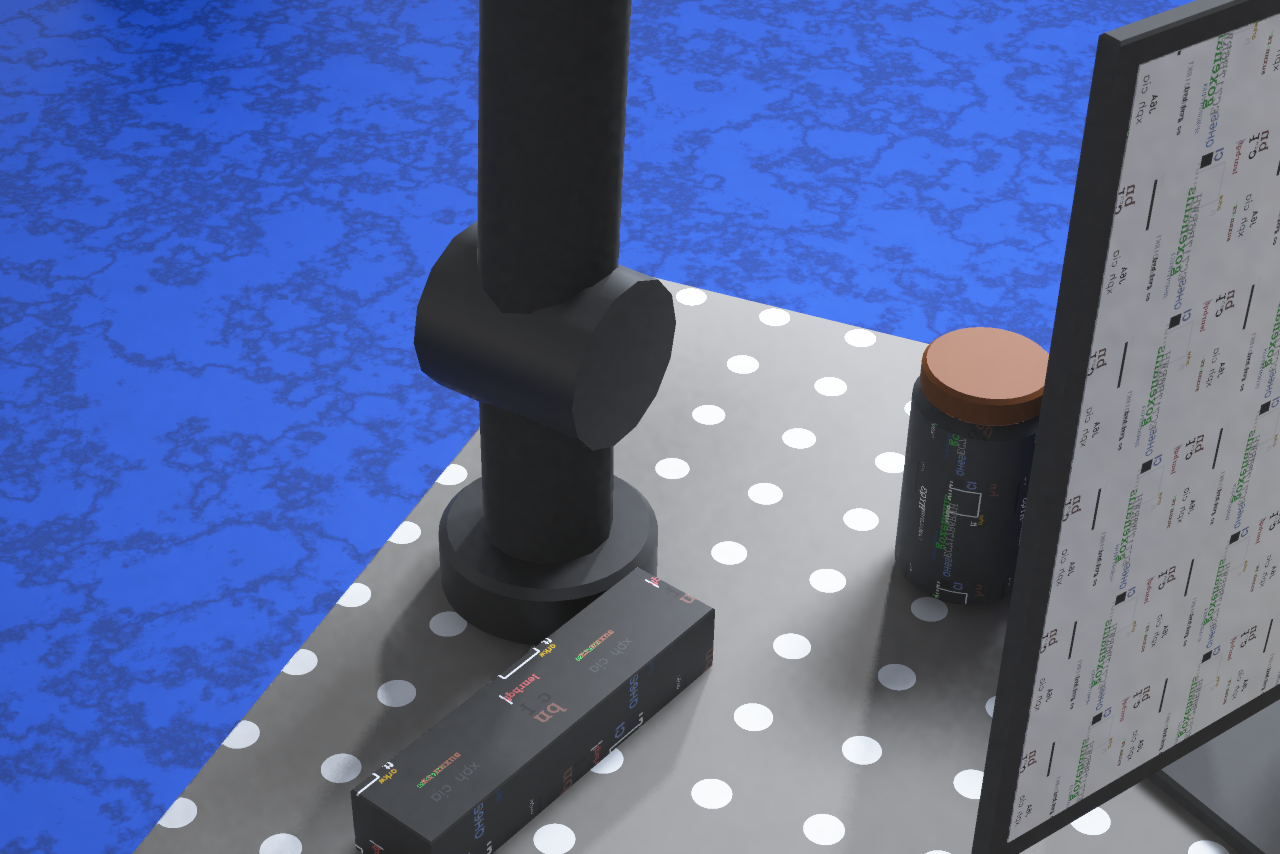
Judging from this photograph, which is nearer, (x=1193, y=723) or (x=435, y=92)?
(x=1193, y=723)

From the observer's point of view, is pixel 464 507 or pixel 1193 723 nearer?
pixel 1193 723

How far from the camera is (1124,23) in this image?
10.024 ft

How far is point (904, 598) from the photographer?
1.038m

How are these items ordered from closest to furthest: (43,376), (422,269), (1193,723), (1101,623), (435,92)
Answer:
(1101,623), (1193,723), (43,376), (422,269), (435,92)

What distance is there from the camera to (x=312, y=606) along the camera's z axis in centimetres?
204.1

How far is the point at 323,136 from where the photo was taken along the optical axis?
2.762m

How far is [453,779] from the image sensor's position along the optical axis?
889 millimetres

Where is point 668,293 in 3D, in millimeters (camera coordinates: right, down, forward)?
(13, -59, 951)

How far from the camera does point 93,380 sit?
2.328m

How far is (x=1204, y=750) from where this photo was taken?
3.101ft

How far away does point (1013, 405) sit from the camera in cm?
96.1

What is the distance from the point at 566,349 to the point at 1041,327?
1.603m

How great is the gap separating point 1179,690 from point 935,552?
0.749 feet

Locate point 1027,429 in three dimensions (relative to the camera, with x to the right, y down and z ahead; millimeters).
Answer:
(174, 1, 973)

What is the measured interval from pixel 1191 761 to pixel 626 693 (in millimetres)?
247

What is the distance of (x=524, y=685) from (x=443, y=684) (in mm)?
65
